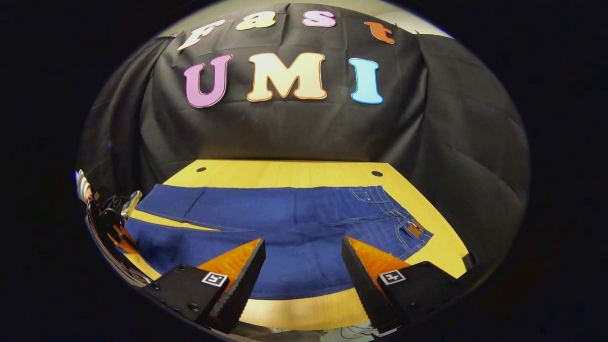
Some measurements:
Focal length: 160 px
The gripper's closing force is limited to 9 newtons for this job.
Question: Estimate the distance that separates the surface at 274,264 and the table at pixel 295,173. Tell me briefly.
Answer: The distance is about 46.5 centimetres.

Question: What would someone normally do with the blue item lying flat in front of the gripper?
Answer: Wear it on their legs.

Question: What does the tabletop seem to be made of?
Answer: Light-coloured wood.

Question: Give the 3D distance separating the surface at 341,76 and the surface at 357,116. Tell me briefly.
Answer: Best guess: 23.6 centimetres.

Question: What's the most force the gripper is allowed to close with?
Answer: The closing force is limited to 9 newtons.

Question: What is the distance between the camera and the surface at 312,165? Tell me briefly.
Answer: Looks like 74.5 centimetres.

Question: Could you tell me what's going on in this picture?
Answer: A fisheye view shows a two-fingered gripper facing a pair of blue jeans laid out on a wooden table, with colourful letters on a black curtain behind it.

